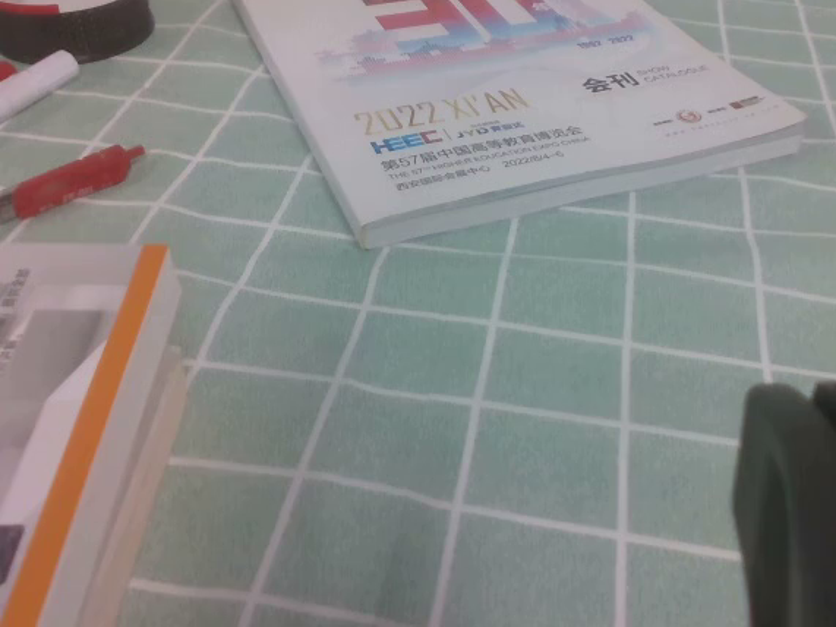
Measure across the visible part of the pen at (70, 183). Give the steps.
True span: about 1.4 cm
Opposite edges: (64, 166), (77, 199)
Span in pixels = sqrt((77 - 64)^2 + (199 - 166)^2) = 35 px
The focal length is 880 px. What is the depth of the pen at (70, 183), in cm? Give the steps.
Distance from the camera = focal length * true span / span in pixels = 880 * 1.4 / 35 = 35.2 cm
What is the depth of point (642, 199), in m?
0.38
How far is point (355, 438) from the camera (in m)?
0.28
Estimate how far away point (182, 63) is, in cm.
46.2
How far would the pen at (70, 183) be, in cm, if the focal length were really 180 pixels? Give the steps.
Distance from the camera = focal length * true span / span in pixels = 180 * 1.4 / 35 = 7.2 cm
